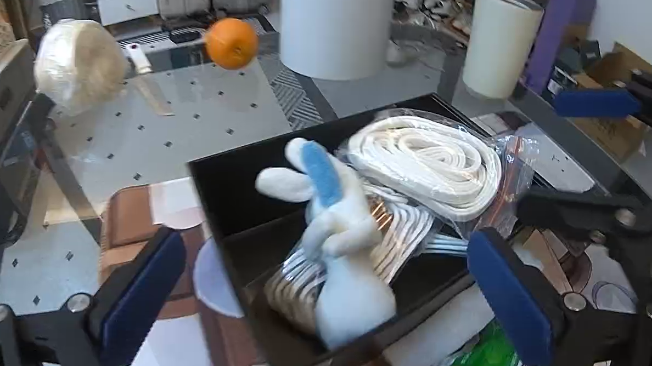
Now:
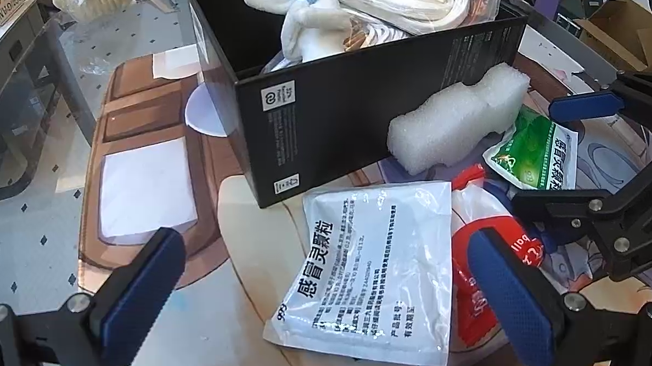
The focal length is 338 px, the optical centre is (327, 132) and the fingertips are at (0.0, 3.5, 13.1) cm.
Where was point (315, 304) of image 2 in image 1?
out of view
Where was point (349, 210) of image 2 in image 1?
out of view
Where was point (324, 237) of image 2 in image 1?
out of view
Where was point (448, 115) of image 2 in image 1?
[471, 323]
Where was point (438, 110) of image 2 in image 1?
[463, 311]
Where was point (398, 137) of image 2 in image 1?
[420, 342]
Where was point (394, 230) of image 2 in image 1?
out of view
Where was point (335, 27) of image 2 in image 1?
[365, 246]
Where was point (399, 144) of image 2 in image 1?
[421, 347]
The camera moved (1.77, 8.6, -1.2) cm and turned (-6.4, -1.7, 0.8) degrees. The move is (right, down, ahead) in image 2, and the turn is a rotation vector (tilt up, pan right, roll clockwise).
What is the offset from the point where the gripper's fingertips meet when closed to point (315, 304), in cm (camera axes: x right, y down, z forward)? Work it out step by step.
In image 1: out of view, so can't triangulate
Depth by eye: about 11.3 cm
Right of the camera: about -0.4 cm
Down from the camera: about 6.4 cm
From the fingertips = (right, down, depth) - fingertips = (-0.4, 6.4, 11.3) - (0.0, 3.5, 13.1) = (-0.4, 2.9, -1.8) cm
Between the fingers? no
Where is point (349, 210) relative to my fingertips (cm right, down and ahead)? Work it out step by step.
In image 1: out of view, so can't triangulate
Depth by eye: about 14.5 cm
Right of the camera = (x - centre x) * depth / focal length = (349 - 327) * 14.5 / 338 = 0.9 cm
Down from the camera = (y - centre y) * depth / focal length = (210 - 132) * 14.5 / 338 = 3.3 cm
From the fingertips = (right, down, depth) - fingertips = (0.9, 3.3, 14.5) - (0.0, 3.5, 13.1) = (0.9, -0.2, 1.4) cm
Between the fingers? maybe
